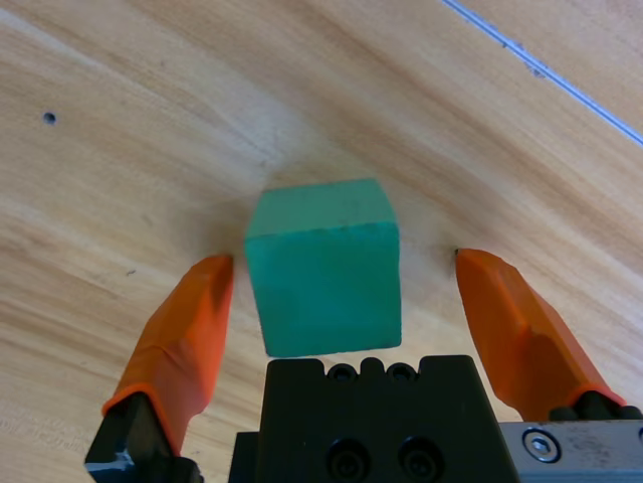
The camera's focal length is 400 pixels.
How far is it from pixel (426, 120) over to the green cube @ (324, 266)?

I get 6.1 centimeters.

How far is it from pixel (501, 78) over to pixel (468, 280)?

I get 6.4 centimeters.

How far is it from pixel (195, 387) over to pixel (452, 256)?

I get 10.0 centimeters.

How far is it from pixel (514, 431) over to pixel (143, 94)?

I get 13.2 centimeters.

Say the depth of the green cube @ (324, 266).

Roughly 10.4 centimeters.

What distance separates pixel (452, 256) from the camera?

Its depth is about 14.8 centimeters.

